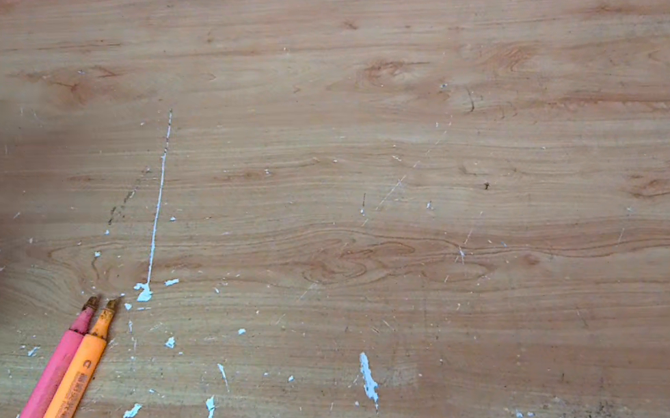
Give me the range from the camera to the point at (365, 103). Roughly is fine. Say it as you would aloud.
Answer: Forty-one centimetres
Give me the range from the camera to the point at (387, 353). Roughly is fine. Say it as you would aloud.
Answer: Thirty centimetres
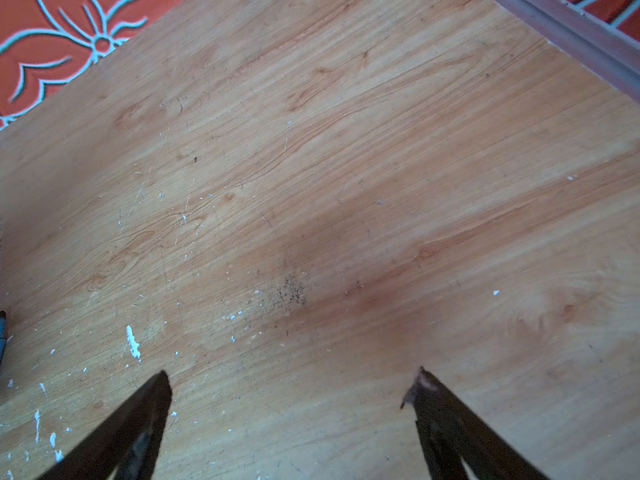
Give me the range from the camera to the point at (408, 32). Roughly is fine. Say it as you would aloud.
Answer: Twenty-four centimetres
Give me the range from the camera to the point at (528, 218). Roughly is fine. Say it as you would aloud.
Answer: Seventeen centimetres
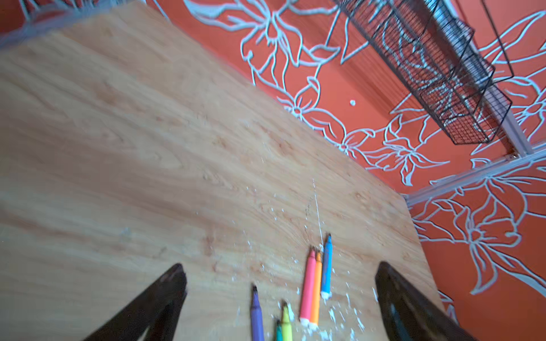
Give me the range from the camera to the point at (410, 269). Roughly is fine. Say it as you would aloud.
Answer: Sixty centimetres
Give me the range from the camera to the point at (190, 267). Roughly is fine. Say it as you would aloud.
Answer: Twenty-five centimetres
